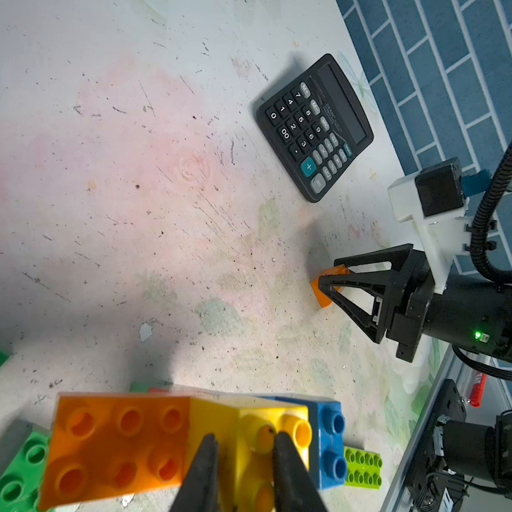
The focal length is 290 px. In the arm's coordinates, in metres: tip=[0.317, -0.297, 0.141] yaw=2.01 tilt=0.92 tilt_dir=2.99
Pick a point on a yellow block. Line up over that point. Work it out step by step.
Yellow block: pixel (245, 422)
Spot straight below the gripper: (245, 437)
Error right in the image ≈ -0.008 m
Error up in the image ≈ 0.007 m
Image right, in the arm's axes = (cos(yaw), sin(yaw)) = (cos(2.01), sin(2.01)) = (-0.425, 0.905)
Image up, in the arm's axes = (-sin(yaw), cos(yaw)) = (-0.905, -0.425)
Move = error right * image right + error up * image up = -0.008 * (-0.425, 0.905) + 0.007 * (-0.905, -0.425) = (-0.003, -0.010) m
Goal = tip + move = (0.317, -0.297) + (-0.003, -0.010) = (0.314, -0.307) m
Length of the move = sqrt((-0.003)^2 + (-0.010)^2) = 0.010 m
Lined up before the move (within 0.02 m)? 0.010 < 0.02, so yes
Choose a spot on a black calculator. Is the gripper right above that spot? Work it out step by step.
Black calculator: pixel (313, 123)
Spot straight below the gripper: (245, 437)
Error right in the image ≈ 0.173 m
Error up in the image ≈ 0.271 m
Image right, in the arm's axes = (cos(yaw), sin(yaw)) = (cos(2.01), sin(2.01)) = (-0.425, 0.905)
Image up, in the arm's axes = (-sin(yaw), cos(yaw)) = (-0.905, -0.425)
Move = error right * image right + error up * image up = 0.173 * (-0.425, 0.905) + 0.271 * (-0.905, -0.425) = (-0.319, 0.041) m
Goal = tip + move = (0.317, -0.297) + (-0.319, 0.041) = (-0.002, -0.256) m
Length of the move = sqrt((-0.319)^2 + 0.041^2) = 0.322 m
Lined up (within 0.02 m)? 0.322 >= 0.02, so no
